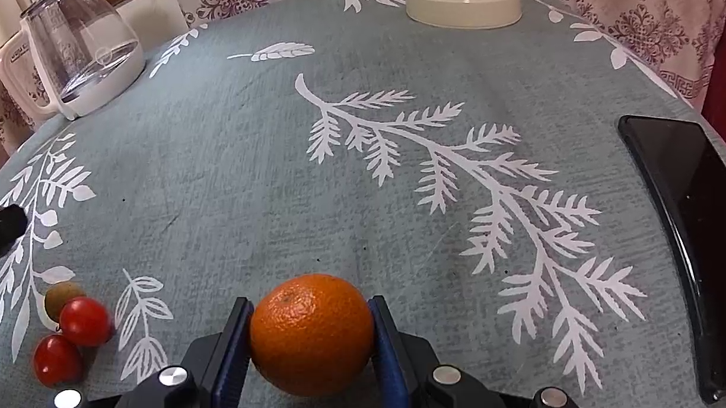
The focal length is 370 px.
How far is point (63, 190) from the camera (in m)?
0.287
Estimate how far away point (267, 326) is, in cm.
9.9
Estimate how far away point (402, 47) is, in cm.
27.9
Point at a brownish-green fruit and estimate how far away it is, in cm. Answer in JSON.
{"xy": [61, 295], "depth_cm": 16.5}
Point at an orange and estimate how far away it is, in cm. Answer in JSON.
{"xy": [312, 334], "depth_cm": 9.5}
